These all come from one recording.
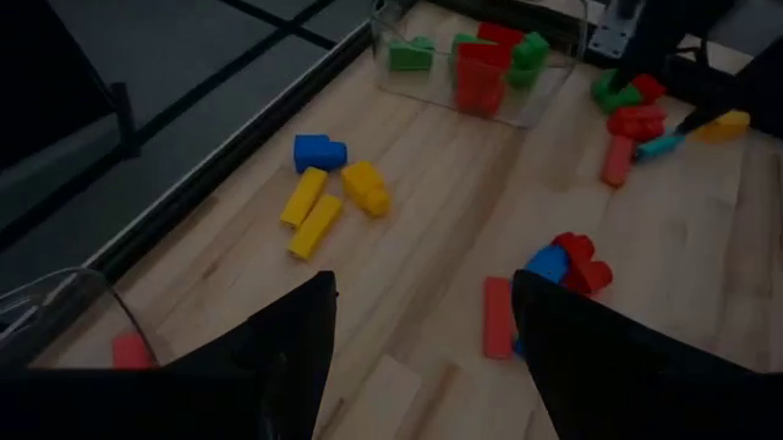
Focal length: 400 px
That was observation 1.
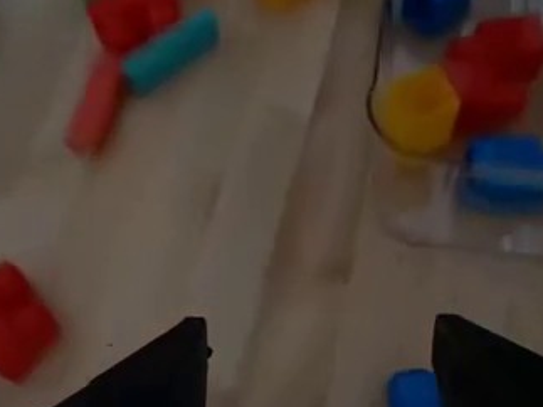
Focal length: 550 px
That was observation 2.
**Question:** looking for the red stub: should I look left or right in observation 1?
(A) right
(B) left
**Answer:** B

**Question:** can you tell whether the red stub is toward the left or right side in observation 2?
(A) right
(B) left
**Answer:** B

